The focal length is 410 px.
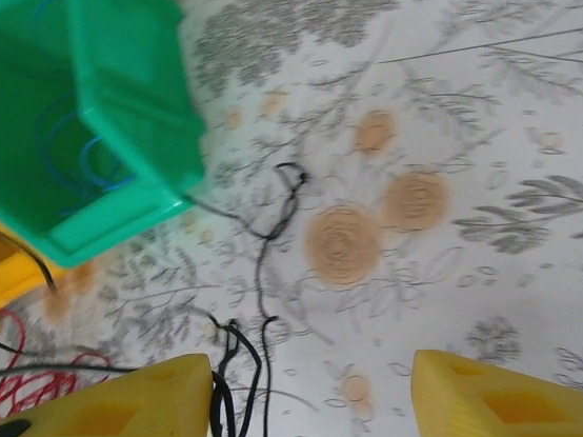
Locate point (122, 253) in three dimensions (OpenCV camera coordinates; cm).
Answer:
(-11.9, 2.4, 29.4)

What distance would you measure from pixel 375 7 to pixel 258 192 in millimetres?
111

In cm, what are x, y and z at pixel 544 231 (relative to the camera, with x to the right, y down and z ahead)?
(9.5, 0.5, 14.9)

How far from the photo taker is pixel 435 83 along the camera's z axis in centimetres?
17.8

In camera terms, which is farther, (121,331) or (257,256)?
(121,331)

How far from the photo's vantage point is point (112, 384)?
7.7 centimetres

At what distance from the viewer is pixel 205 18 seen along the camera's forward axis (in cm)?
27.0

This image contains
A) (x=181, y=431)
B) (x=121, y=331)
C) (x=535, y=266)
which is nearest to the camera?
(x=181, y=431)

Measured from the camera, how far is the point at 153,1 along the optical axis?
0.26m

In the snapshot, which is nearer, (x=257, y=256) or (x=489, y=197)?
(x=489, y=197)

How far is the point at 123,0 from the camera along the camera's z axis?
239 millimetres

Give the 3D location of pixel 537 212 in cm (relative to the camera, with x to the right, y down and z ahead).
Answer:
(9.3, -0.2, 15.1)

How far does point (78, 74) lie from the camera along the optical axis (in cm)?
19.8

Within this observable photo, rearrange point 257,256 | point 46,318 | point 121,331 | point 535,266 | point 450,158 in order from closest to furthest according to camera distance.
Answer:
point 535,266 → point 450,158 → point 257,256 → point 121,331 → point 46,318

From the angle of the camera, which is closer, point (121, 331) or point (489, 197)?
point (489, 197)

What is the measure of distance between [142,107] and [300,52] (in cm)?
8.9

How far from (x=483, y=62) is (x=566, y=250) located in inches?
3.25

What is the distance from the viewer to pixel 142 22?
0.25 meters

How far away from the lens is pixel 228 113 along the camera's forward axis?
0.815 feet

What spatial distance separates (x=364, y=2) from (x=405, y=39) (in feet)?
0.11

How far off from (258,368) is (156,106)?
149mm

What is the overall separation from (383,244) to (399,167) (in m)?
0.04

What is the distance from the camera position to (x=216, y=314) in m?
0.24
